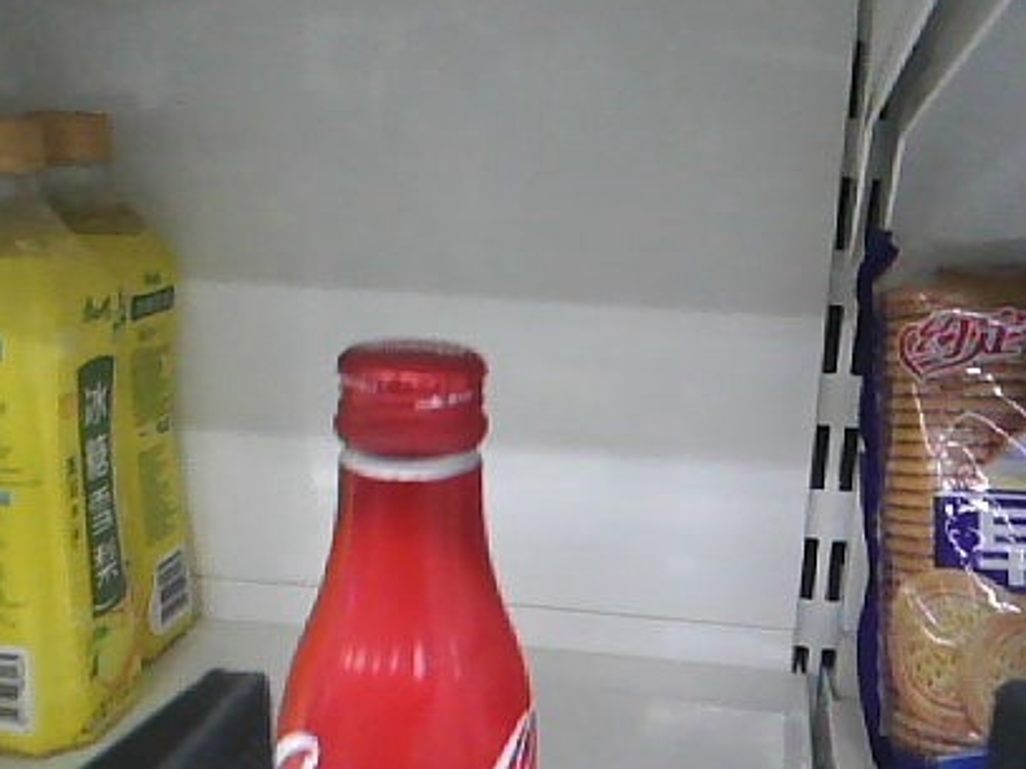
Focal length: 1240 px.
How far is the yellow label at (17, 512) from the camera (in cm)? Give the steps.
True size ~ 17.3 cm
Edges: (3, 249), (31, 752)
Size in the image = sqrt((31 - 3)**2 + (752 - 249)**2) = 504 px
Distance = focal length * true size / size in the image = 1240 * 17.3 / 504 = 42.6 cm
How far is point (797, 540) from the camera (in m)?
0.522
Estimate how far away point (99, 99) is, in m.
0.495
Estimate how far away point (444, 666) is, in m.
0.233
